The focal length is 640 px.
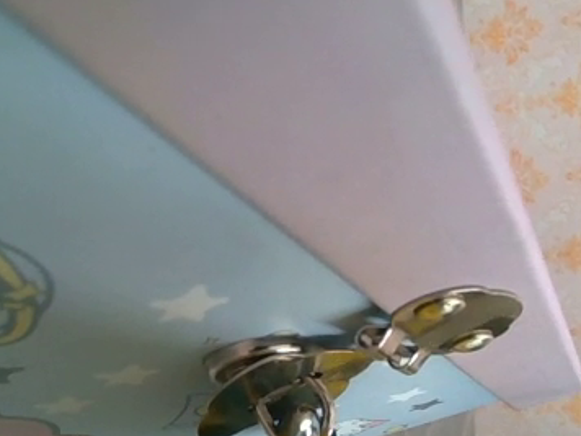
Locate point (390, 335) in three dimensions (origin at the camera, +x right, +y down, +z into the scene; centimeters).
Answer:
(1.3, 1.5, 8.1)

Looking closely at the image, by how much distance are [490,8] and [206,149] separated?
25.40 inches

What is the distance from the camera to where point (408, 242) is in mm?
68

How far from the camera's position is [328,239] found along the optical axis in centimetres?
6.5

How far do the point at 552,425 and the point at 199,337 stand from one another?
0.59 metres

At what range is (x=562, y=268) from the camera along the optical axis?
58.8cm

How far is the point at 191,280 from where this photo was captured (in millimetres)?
67

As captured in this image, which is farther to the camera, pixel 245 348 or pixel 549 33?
pixel 549 33

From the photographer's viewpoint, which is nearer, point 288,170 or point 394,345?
point 288,170

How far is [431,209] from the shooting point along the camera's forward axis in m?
0.07

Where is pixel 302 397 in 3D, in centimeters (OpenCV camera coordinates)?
(0.2, 2.2, 7.6)

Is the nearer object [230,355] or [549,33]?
[230,355]

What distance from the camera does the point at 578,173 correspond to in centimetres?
59.0

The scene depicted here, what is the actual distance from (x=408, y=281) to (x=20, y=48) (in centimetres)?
4.8

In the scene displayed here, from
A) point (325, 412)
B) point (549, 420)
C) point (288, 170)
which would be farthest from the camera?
point (549, 420)

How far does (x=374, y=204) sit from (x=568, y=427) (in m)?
0.60

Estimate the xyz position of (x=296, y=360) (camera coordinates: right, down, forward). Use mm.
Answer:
(1, 18, 79)

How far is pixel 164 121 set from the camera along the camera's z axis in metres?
0.05

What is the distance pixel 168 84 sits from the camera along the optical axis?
4.7 centimetres

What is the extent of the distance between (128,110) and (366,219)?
0.086 feet

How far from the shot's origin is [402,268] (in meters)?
0.07

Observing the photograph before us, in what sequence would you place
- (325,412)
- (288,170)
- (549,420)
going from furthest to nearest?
(549,420) → (325,412) → (288,170)
